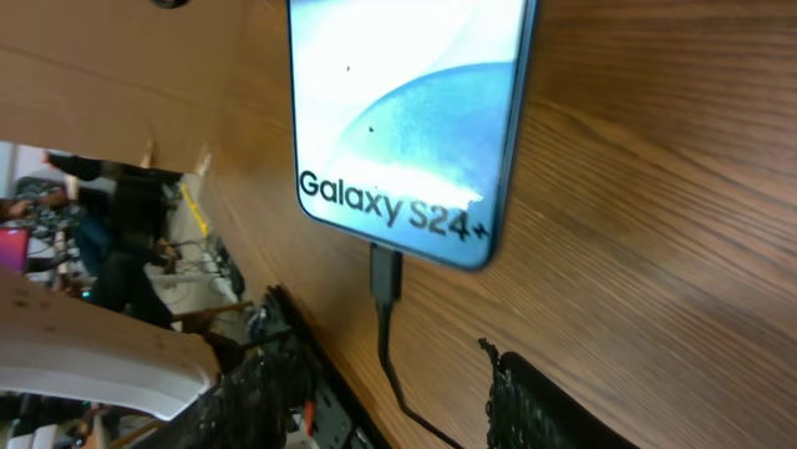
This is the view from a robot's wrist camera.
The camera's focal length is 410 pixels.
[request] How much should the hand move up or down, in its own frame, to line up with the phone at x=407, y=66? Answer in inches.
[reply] Up: 2.5 in
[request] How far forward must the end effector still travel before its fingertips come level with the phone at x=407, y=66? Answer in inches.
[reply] Around 1.7 in
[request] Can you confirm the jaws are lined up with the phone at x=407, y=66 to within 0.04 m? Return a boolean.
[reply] False
